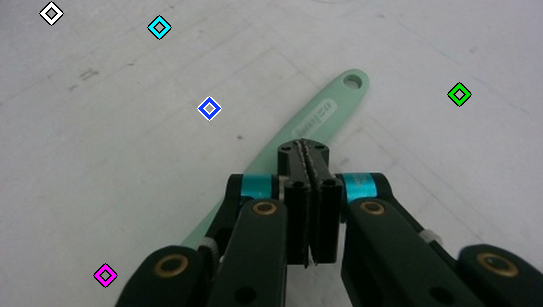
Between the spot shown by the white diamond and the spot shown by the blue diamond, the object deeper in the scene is the spot shown by the white diamond.
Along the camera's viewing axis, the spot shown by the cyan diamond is 0.145 meters out.
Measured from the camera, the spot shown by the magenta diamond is 0.100 meters away.
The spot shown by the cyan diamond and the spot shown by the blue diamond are 0.059 meters apart.
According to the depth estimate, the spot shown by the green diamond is 0.124 meters from the camera.
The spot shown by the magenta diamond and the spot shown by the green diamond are 0.163 meters apart.
